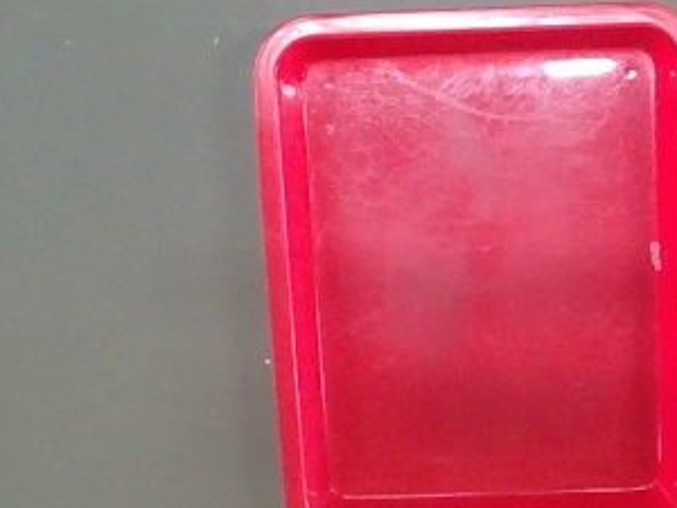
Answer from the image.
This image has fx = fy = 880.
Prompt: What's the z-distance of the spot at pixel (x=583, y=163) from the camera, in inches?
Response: Roughly 20.9 inches.

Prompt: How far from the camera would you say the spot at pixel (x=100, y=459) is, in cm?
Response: Roughly 62.0 centimeters.

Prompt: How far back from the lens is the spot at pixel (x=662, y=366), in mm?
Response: Roughly 537 millimeters.

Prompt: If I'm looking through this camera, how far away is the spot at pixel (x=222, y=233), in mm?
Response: Roughly 580 millimeters.

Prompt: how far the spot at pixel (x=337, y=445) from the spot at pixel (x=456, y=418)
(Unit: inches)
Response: Roughly 3.2 inches.

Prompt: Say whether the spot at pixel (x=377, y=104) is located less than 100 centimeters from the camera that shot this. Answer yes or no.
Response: Yes.

